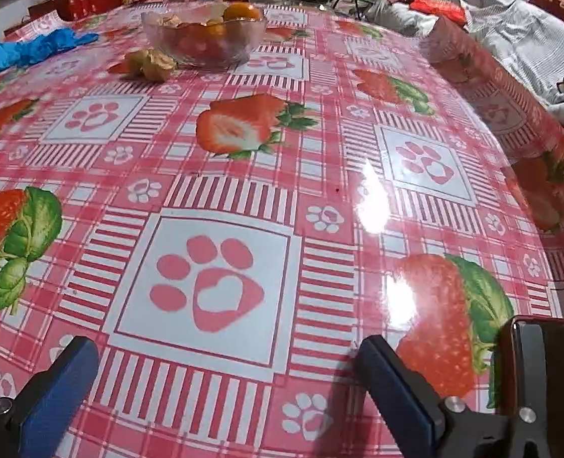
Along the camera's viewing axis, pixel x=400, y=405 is 3 inches out.
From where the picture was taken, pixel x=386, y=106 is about 10 inches away.
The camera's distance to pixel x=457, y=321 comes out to 5 inches.
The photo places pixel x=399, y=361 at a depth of 4 inches.
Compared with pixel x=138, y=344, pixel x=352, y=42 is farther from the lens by 11 inches.
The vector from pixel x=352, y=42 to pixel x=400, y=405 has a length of 17 inches.
